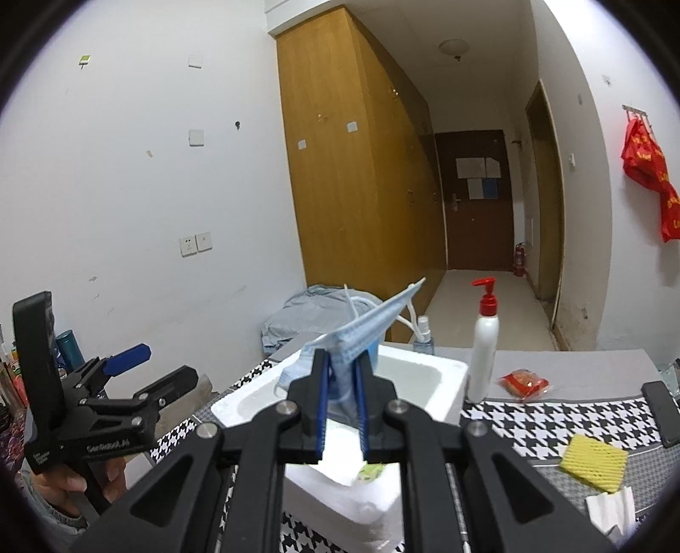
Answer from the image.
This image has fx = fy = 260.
> From the camera, how far is the point at (233, 238), in feet? No need to be exact.
4 ft
> From this vantage point, how far off is the point at (253, 246), in feet? No need to be exact.
4 ft
> How far is the point at (545, 335) from me, looking through this camera, in feet? No need to be exact.
5 ft
> Depth reading at the point at (299, 145), in feet? No need to be exact.
5 ft
> Estimate the camera's range to the point at (510, 391). Report lengths in feet. No need to be exact.
1 ft
> How far is the point at (499, 209) from me, looking through this camera, in feet? No need to be exact.
10 ft
> How much distance lies between the point at (299, 145) and the point at (545, 335), point to point, in feet? No need to be exact.
8 ft
> Tell me the distance from the viewpoint to the point at (182, 274). Report lengths in feet. No need to be exact.
3 ft
